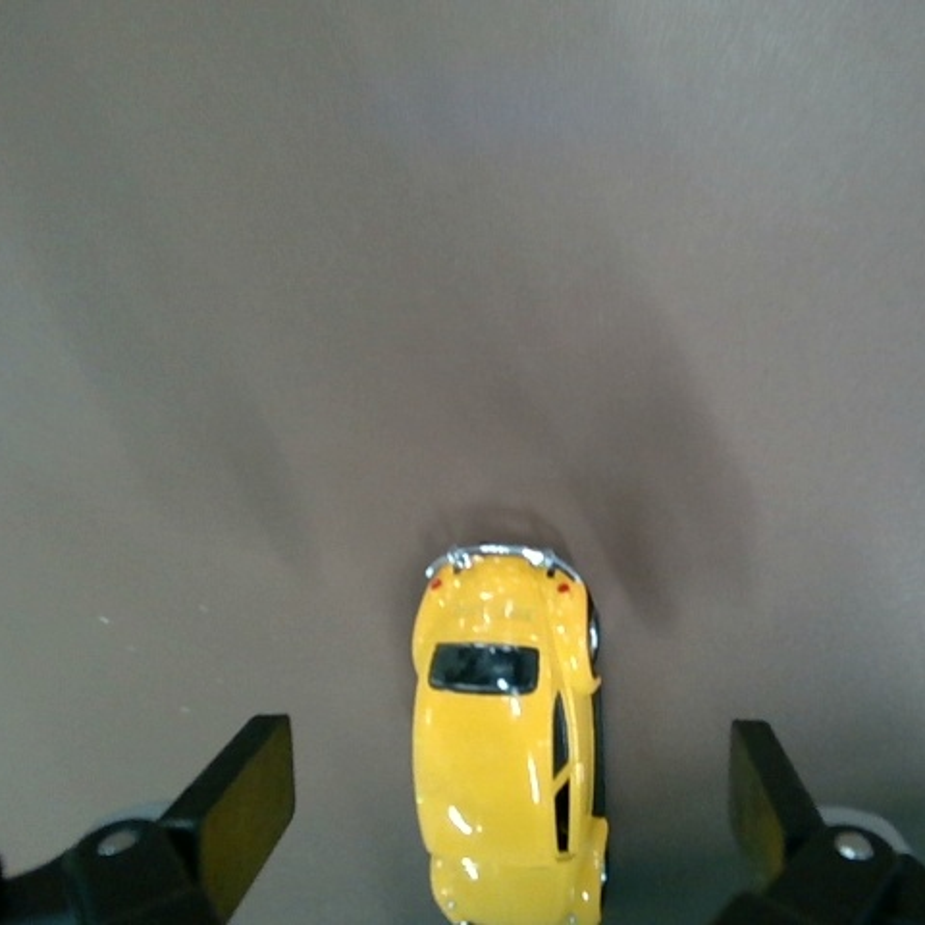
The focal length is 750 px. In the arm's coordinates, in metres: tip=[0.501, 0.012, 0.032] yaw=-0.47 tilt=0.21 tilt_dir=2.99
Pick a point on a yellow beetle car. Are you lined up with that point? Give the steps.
Yellow beetle car: pixel (509, 785)
Where the gripper would land: (519, 734)
Offset right in the picture ≈ -0.003 m
Offset up in the picture ≈ -0.012 m
Picture right, in the arm's axes = (cos(yaw), sin(yaw)) = (cos(-0.47), sin(-0.47)) = (0.892, -0.453)
Picture up, in the arm's axes = (-sin(yaw), cos(yaw)) = (0.453, 0.892)
Move = offset right * picture right + offset up * picture up = -0.003 * (0.892, -0.453) + (-0.012) * (0.453, 0.892) = (-0.008, -0.009) m
Goal = tip + move = (0.501, 0.012) + (-0.008, -0.009) = (0.493, 0.003) m
Length of the move = sqrt((-0.008)^2 + (-0.009)^2) = 0.012 m
Lined up (within 0.02 m)? 0.012 < 0.02, so yes
